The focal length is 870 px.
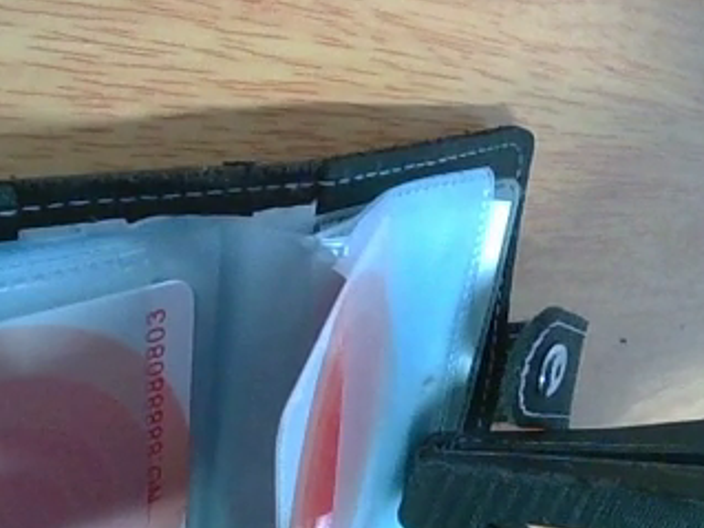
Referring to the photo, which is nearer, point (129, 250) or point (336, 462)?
point (129, 250)

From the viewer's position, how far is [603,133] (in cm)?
18.9

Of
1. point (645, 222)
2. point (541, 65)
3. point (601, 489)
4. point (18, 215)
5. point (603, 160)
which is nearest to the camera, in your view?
point (18, 215)

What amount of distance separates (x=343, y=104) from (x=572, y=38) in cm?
6.1

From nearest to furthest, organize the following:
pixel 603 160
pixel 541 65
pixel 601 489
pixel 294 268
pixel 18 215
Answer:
1. pixel 18 215
2. pixel 294 268
3. pixel 601 489
4. pixel 541 65
5. pixel 603 160

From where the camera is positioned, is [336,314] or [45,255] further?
[336,314]

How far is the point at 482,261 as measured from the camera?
155 mm

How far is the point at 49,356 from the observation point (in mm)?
96

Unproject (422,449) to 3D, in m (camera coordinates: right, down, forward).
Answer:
(0.012, 0.033, 0.153)

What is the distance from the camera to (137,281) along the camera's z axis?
0.340ft

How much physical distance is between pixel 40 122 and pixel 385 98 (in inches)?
2.30

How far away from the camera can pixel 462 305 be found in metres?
0.154

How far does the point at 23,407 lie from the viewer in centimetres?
9.5

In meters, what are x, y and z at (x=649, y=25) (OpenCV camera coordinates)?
(0.062, -0.050, 0.191)

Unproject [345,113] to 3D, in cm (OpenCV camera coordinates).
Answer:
(-0.1, -2.3, 13.3)

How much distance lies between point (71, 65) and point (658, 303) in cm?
17.9

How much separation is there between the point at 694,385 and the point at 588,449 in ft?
0.430

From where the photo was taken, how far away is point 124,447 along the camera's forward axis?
108mm

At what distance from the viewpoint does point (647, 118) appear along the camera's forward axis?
0.202 m

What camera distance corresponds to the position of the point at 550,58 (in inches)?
6.62

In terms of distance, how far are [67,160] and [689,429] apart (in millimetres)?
121

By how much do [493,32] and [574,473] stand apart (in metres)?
0.076

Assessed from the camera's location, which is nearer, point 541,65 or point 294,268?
point 294,268
